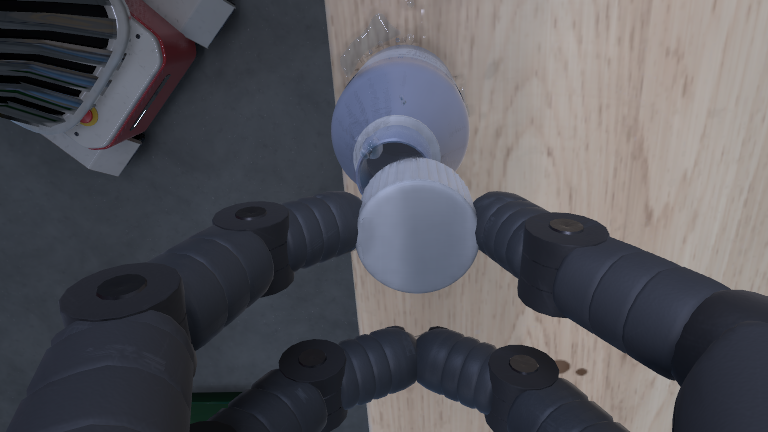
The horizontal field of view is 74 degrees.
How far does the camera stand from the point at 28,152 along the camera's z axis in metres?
1.266

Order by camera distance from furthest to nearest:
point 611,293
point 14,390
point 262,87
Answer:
point 14,390 > point 262,87 > point 611,293

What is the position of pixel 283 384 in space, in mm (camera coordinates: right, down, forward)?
(-22, 38, 114)

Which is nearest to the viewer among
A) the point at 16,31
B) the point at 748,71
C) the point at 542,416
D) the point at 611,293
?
the point at 611,293

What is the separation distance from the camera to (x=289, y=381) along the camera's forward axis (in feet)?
0.379

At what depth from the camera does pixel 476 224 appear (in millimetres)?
118

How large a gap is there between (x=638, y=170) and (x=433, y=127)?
180 millimetres

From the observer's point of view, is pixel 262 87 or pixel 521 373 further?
pixel 262 87

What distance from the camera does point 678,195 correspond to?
0.307 m

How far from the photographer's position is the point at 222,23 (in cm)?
104.0

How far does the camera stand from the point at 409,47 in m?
0.260

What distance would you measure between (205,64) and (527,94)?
1033 mm

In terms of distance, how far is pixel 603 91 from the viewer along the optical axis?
0.286m

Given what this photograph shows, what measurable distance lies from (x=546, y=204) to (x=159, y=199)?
1186 millimetres

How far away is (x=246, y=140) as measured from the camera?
4.010 feet

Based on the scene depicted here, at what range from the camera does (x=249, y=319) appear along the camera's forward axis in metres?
1.417

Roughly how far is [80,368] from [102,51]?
991 mm

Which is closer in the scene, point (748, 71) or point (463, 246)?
point (463, 246)

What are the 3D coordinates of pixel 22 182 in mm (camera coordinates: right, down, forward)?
(-916, -85, 1298)

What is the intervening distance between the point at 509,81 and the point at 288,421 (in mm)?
234

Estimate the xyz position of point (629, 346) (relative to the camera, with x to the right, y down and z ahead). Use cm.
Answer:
(4.1, 2.2, 8.4)

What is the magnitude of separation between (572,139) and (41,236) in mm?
1469
